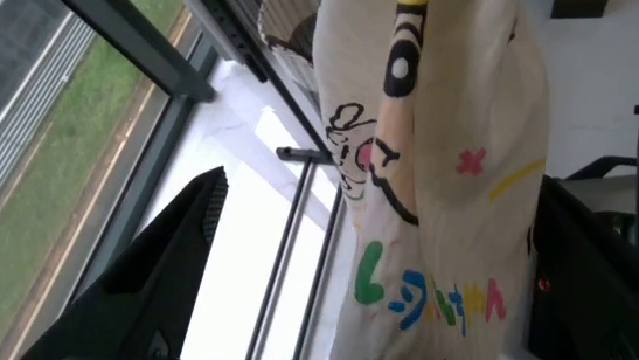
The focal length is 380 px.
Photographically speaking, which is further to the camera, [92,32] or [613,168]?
[92,32]

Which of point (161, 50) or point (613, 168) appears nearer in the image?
point (613, 168)

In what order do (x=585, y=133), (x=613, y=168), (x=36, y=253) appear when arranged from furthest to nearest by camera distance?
1. (x=36, y=253)
2. (x=585, y=133)
3. (x=613, y=168)

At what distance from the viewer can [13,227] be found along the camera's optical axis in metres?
1.182

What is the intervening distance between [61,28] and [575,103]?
161.3 cm

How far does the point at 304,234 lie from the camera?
122.2cm

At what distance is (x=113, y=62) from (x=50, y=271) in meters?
0.759

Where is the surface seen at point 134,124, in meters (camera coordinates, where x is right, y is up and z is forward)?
(-0.720, 0.217, 1.515)

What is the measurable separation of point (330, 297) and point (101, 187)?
93.6 cm

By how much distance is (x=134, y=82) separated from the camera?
1499mm

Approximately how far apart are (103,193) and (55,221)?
182 millimetres

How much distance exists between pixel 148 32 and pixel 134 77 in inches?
8.66

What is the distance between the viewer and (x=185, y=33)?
1670 millimetres

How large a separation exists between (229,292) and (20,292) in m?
0.648

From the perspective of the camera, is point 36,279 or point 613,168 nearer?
point 613,168

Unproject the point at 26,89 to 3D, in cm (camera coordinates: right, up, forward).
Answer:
(-88.3, 27.3, 118.1)

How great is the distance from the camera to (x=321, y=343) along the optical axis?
1.054m

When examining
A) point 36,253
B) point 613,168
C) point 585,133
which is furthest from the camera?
point 36,253

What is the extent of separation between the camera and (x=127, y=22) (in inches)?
51.45

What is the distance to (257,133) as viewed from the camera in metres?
1.483

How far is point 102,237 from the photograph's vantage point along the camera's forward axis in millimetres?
1429

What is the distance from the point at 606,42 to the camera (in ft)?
3.689

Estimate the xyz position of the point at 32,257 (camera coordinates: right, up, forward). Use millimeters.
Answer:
(-911, -248, 1234)
